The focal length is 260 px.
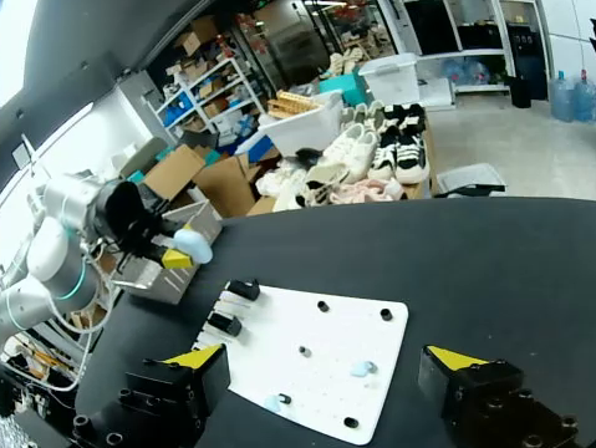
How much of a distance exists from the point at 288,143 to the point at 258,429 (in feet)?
4.19

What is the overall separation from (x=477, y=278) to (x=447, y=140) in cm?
206.1

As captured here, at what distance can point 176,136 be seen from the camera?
15.136ft

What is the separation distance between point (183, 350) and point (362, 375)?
32.0 centimetres

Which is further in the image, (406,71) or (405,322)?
(406,71)

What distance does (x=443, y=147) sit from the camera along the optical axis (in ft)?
5.93

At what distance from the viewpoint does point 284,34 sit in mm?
3254

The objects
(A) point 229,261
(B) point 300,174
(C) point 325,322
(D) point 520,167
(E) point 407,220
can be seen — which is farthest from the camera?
(D) point 520,167

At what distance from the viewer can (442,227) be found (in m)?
0.32

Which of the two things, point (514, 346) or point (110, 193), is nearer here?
point (514, 346)

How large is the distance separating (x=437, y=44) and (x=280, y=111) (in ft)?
6.60

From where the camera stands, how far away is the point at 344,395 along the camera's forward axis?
21.7 centimetres

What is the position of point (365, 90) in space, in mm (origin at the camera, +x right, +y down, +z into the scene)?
(372, -802, 1375)

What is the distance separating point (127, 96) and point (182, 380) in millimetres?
5563

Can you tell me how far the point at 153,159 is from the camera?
10.536 ft

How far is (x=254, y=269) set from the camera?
0.44 metres

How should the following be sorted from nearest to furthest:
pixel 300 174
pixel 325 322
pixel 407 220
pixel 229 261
1. pixel 325 322
2. pixel 407 220
3. pixel 229 261
4. pixel 300 174

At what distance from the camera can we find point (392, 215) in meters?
0.38

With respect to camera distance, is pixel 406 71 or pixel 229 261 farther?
pixel 406 71

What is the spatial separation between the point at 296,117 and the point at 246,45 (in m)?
2.54

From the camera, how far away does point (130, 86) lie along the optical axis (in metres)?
3.82

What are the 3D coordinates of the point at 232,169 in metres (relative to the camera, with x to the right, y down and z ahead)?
(-0.432, -0.357, 1.657)

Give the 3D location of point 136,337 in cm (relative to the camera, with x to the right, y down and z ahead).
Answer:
(-37.9, 24.4, 47.7)
